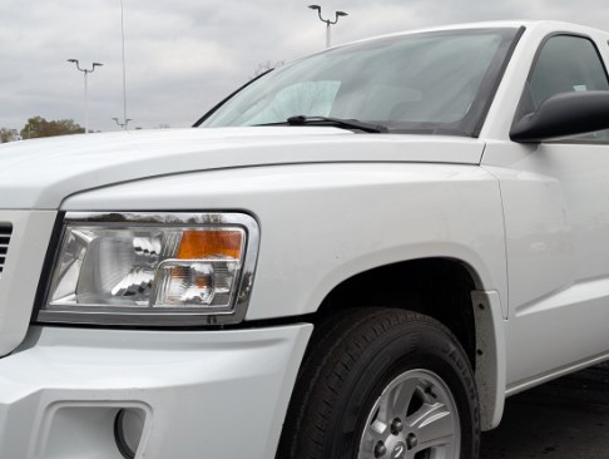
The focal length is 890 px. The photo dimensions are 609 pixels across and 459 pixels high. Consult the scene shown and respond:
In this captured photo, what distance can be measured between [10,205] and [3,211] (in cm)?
3

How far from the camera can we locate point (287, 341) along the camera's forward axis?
214 cm

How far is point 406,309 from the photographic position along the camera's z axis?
9.20ft

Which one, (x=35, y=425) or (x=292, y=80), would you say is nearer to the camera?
(x=35, y=425)

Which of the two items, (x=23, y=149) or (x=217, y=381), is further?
(x=23, y=149)

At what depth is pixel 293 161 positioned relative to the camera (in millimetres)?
2429

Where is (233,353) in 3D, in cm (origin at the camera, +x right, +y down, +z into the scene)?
(-16, 29, 205)

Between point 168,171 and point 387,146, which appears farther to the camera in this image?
point 387,146

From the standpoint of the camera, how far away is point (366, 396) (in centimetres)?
230

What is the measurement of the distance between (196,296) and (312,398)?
413 mm

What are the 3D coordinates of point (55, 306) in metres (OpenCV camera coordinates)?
(-0.59, 0.18, 2.11)

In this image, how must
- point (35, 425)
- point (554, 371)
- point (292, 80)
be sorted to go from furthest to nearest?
point (292, 80)
point (554, 371)
point (35, 425)

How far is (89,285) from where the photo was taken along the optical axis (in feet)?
6.94

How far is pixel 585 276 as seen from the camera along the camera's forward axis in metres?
3.32

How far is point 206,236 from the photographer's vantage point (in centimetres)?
210

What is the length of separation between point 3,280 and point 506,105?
1.85 m

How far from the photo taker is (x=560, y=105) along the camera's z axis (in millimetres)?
2994

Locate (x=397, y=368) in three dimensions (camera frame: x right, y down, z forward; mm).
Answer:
(255, 378, 2427)

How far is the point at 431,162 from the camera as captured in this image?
2757 millimetres

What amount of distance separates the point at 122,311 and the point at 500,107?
166cm

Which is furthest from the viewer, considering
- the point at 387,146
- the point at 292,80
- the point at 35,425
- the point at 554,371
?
the point at 292,80

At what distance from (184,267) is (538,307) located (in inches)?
57.6

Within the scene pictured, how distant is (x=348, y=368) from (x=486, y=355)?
31.6 inches
